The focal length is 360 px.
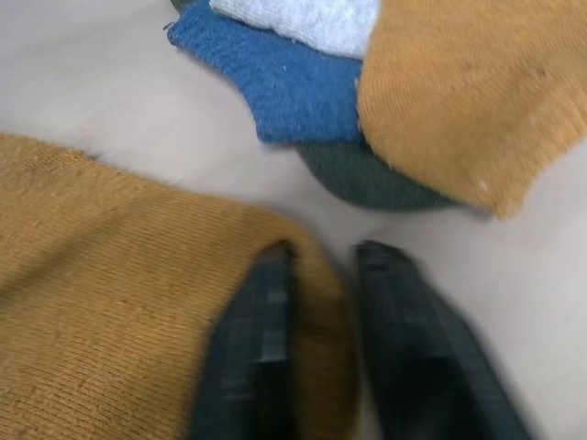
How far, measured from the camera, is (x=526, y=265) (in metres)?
0.098

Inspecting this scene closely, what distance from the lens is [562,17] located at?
102 millimetres

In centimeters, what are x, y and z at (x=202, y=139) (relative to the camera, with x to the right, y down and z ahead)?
(-3.0, -2.8, 12.5)

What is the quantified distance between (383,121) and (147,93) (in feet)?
0.300

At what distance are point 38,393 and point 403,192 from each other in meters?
0.103

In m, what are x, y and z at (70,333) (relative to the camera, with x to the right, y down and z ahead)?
(-0.053, 0.028, 0.088)

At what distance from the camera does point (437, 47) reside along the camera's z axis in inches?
4.12

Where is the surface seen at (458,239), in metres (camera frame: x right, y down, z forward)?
(0.047, 0.006, 0.099)

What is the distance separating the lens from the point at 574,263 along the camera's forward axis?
98mm

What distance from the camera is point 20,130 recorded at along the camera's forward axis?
12.9 centimetres

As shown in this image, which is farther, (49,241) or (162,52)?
(162,52)

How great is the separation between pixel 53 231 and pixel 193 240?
40 millimetres

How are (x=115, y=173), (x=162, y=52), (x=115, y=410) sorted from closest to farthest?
(x=115, y=410) < (x=115, y=173) < (x=162, y=52)

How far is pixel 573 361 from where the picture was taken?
0.087m

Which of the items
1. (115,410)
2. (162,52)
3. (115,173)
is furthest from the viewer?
(162,52)

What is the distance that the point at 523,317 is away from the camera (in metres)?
0.092

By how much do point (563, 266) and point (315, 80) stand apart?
9.0 centimetres

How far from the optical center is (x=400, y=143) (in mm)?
99

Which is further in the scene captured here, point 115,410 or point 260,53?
point 260,53

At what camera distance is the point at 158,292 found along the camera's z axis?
0.093 meters

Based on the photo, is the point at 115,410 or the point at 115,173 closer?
the point at 115,410

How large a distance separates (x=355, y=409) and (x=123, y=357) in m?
0.054

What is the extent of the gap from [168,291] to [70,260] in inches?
1.17
